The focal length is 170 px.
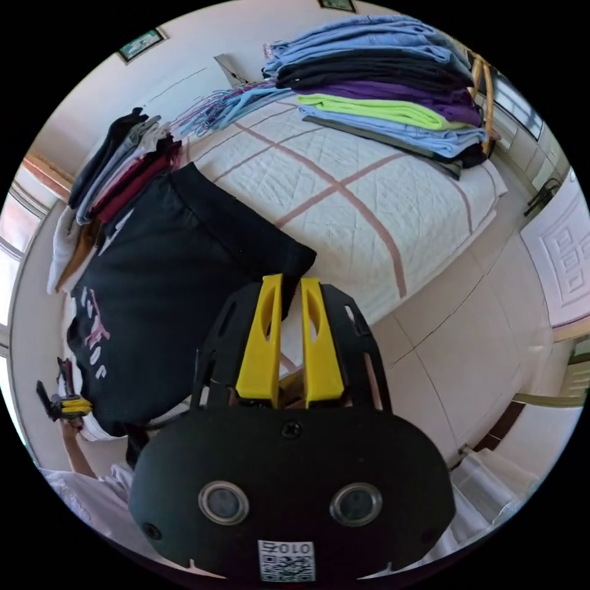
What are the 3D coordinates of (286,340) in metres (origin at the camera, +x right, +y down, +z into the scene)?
(-0.009, 0.037, 0.161)

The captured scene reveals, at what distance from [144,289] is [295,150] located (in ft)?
0.92

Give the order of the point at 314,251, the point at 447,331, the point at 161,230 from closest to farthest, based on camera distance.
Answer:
the point at 314,251
the point at 161,230
the point at 447,331

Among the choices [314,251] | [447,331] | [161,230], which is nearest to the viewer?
[314,251]

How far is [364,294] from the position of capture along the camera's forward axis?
6.22 inches

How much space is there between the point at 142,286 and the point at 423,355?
2.553 feet

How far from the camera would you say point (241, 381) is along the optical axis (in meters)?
0.06

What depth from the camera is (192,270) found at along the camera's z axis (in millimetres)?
165

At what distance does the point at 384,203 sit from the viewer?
0.15m

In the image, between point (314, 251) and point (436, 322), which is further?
point (436, 322)

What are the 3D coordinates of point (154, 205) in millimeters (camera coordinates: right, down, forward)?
(-241, -163, 208)

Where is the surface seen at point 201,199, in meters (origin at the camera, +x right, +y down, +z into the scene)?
(-0.124, -0.134, 0.186)

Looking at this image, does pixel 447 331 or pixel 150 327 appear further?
pixel 447 331

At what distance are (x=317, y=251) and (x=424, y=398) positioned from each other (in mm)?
691

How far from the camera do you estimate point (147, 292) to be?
0.17 meters

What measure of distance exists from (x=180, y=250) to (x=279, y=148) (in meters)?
0.21

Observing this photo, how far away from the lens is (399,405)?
0.49m

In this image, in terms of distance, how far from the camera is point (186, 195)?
19.3 centimetres

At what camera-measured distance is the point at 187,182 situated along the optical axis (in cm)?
20.3

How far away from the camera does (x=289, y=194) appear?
0.17 meters

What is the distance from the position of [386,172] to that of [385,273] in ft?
0.41

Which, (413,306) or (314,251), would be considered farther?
(413,306)

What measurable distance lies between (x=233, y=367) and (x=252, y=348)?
0.038 ft
